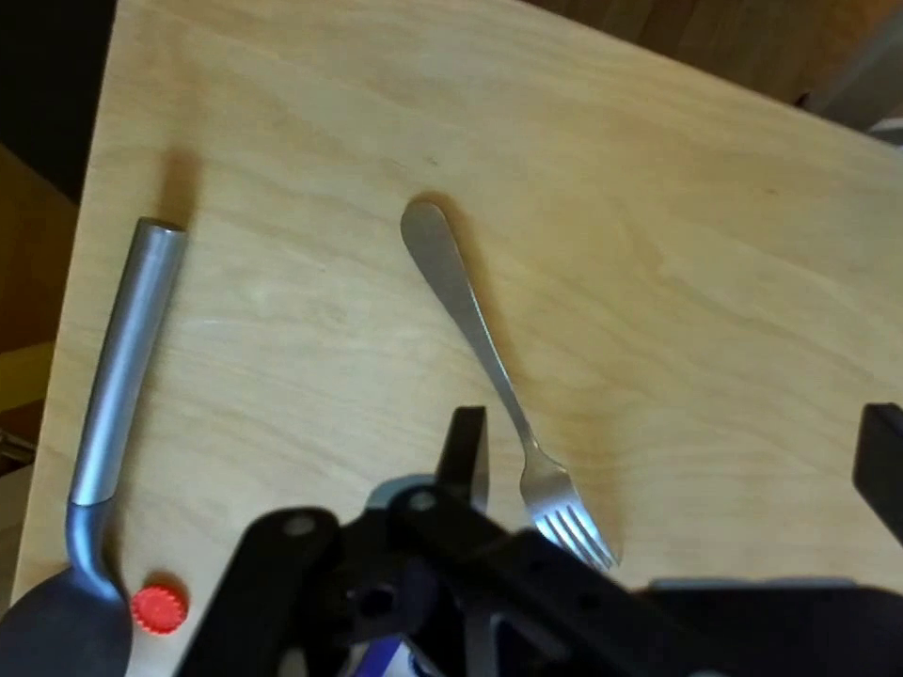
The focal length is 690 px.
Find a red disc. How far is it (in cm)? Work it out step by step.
Location: (160, 608)
Endpoints: (140, 590), (178, 628)
Size in pixels = sqrt((178 - 140)^2 + (628 - 590)^2) = 54 px
Physical size: about 3.2 cm
Distance from the camera = focal length * physical size / size in pixels = 690 * 3.2 / 54 = 40.9 cm
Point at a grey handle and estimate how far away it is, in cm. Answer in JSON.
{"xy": [129, 362], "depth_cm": 36.0}
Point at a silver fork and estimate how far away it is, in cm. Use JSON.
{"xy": [473, 324], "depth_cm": 34.2}
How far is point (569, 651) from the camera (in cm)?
7.9
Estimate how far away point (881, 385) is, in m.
0.32
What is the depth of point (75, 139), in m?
1.22
